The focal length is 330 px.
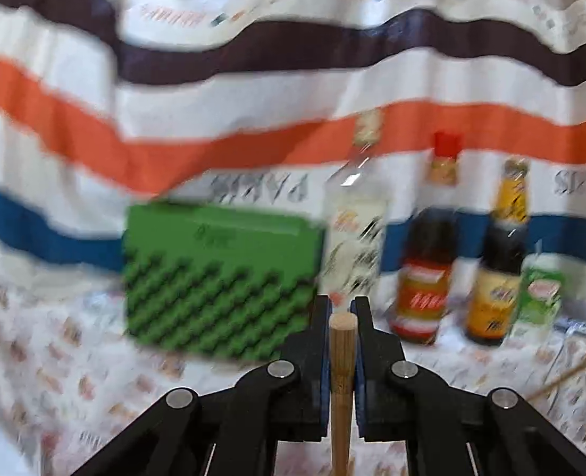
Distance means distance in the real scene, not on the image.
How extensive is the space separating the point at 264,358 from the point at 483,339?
275mm

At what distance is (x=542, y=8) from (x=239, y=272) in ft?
1.867

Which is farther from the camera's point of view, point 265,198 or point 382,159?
point 265,198

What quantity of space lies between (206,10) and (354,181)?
29.1cm

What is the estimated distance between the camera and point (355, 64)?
0.376m

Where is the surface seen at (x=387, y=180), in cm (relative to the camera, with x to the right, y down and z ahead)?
(10.7, -6.5, 35.8)

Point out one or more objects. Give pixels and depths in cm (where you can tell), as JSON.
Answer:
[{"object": "green perforated holder", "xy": [216, 275], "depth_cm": 27.6}, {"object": "patterned tablecloth", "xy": [46, 360]}, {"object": "striped cloth", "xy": [285, 42], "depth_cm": 30.0}, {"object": "wooden chopstick", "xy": [341, 376], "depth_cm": 9.4}]

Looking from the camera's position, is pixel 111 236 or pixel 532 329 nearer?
pixel 111 236

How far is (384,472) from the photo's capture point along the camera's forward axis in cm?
30.4

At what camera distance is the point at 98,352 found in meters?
0.306

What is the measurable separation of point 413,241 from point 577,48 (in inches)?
16.60

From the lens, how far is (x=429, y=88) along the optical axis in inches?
13.57

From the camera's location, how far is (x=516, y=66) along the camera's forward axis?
0.309m

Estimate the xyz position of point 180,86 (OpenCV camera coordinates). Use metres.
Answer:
(-0.128, -0.162, 0.315)

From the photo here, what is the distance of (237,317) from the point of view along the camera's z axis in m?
0.284

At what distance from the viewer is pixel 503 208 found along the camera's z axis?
0.340 m

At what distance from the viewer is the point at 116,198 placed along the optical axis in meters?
0.325

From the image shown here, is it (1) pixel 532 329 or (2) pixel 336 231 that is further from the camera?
(1) pixel 532 329
